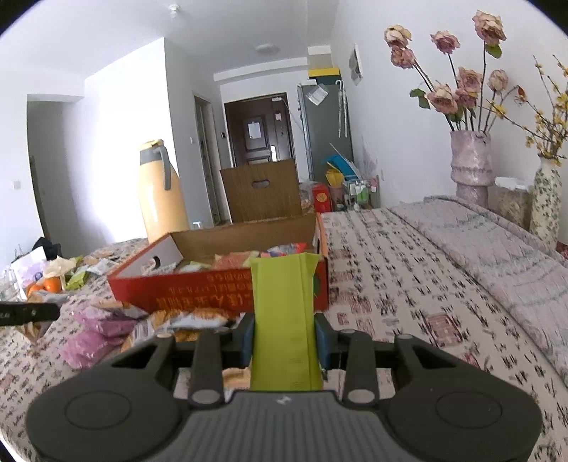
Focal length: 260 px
**If you stretched a string from the folded blanket seen at (497, 249) straight to the point at (109, 110), how long would it be?
[A] 8.03 metres
[B] 5.51 metres
[C] 3.78 metres
[D] 2.59 metres**
C

**Camera distance of the point at (335, 41)?
[A] 1.30 metres
[B] 2.42 metres**
B

**What's the distance from my viewpoint to the folded blanket seen at (497, 249)?
[A] 1.44 metres
[B] 2.82 metres
[C] 0.73 metres
[D] 0.37 metres**
D

**Depth estimate for the flat green packet seen at (284, 320), please.
[A] 0.12 metres
[B] 0.17 metres**
A

**Please report the distance between the lens and the point at (378, 185).
[A] 2.06 metres
[B] 1.13 metres**
A

